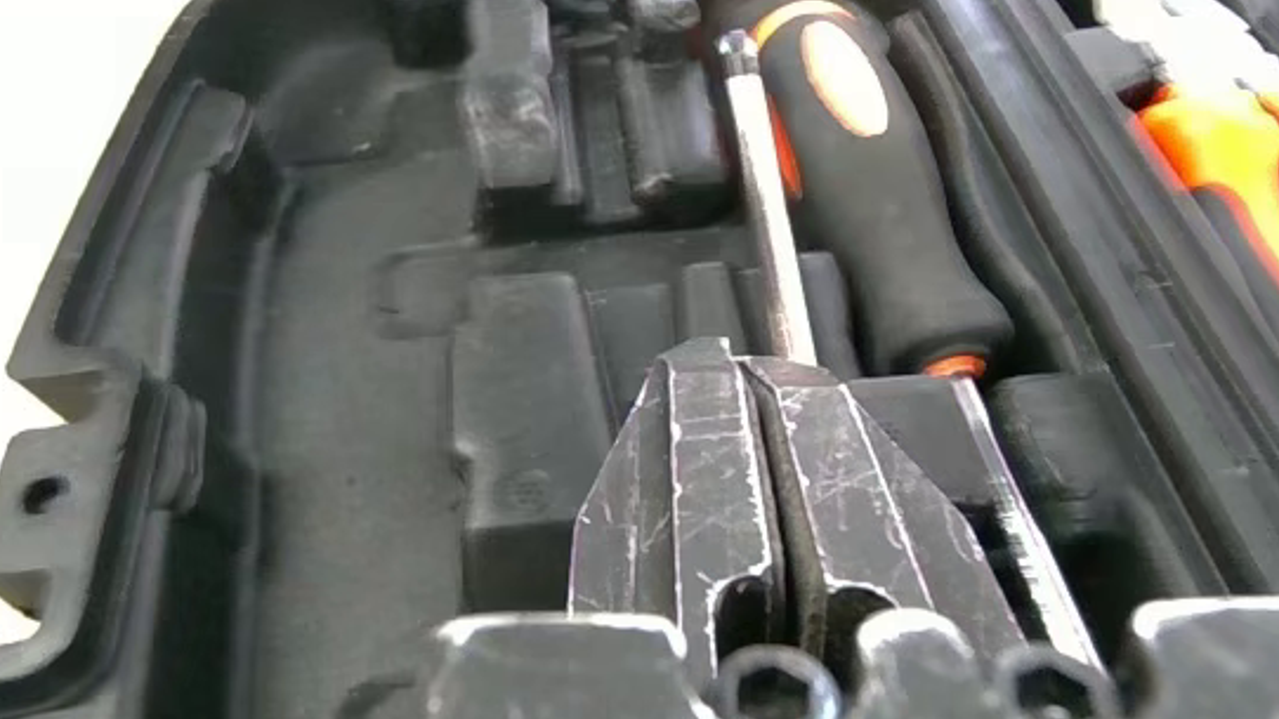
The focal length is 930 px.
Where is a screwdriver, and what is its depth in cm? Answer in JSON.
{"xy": [853, 142], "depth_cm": 14.8}
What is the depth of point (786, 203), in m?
0.153
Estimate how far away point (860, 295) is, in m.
0.135
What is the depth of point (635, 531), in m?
0.071
